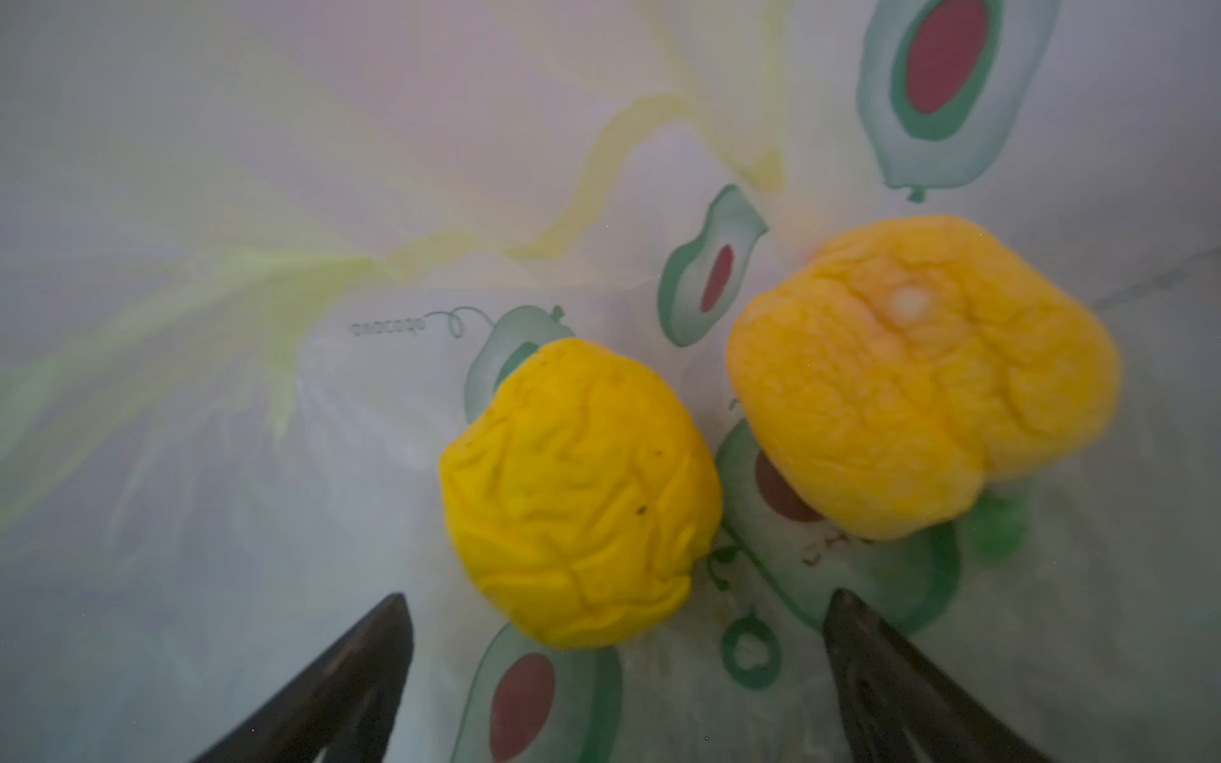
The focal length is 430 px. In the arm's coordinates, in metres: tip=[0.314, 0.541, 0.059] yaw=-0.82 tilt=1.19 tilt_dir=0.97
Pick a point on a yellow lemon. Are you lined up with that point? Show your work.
Yellow lemon: at (629, 470)
Spot straight below the gripper: (608, 615)
Gap right in the picture ≈ 0.011 m
Gap up in the picture ≈ 0.025 m
Picture right, in the arm's axes = (cos(yaw), sin(yaw)) = (cos(-0.82), sin(-0.82)) = (0.682, -0.731)
Picture up, in the arm's axes = (-sin(yaw), cos(yaw)) = (0.731, 0.682)
Move = gap right · picture right + gap up · picture up = 0.011 · (0.682, -0.731) + 0.025 · (0.731, 0.682) = (0.026, 0.009) m
Goal = tip + move = (0.314, 0.541) + (0.026, 0.009) = (0.340, 0.550) m
Distance to move = √(0.026² + 0.009²) = 0.028 m
Lined up (within 0.02 m)? 0.028 ≥ 0.02, so no
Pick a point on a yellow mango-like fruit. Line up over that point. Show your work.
Yellow mango-like fruit: at (922, 372)
Spot straight below the gripper: (608, 615)
Gap right in the picture ≈ 0.073 m
Gap up in the picture ≈ 0.031 m
Picture right, in the arm's axes = (cos(yaw), sin(yaw)) = (cos(-0.82), sin(-0.82)) = (0.682, -0.731)
Picture up, in the arm's axes = (-sin(yaw), cos(yaw)) = (0.731, 0.682)
Move = gap right · picture right + gap up · picture up = 0.073 · (0.682, -0.731) + 0.031 · (0.731, 0.682) = (0.072, -0.032) m
Goal = tip + move = (0.314, 0.541) + (0.072, -0.032) = (0.386, 0.509) m
Distance to move = √(0.072² + (-0.032)²) = 0.079 m
Lined up already (within 0.02 m)? 0.079 ≥ 0.02, so no
